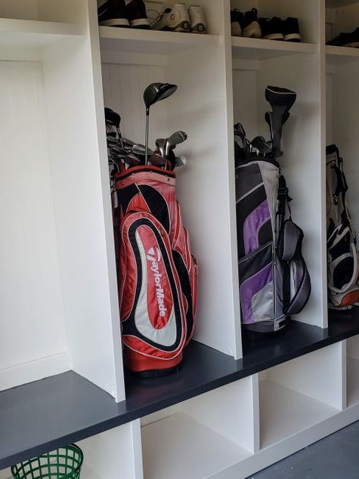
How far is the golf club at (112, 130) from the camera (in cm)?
197.8
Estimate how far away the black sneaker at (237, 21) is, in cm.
221.9
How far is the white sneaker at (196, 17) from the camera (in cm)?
200.0
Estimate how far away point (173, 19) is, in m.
1.97
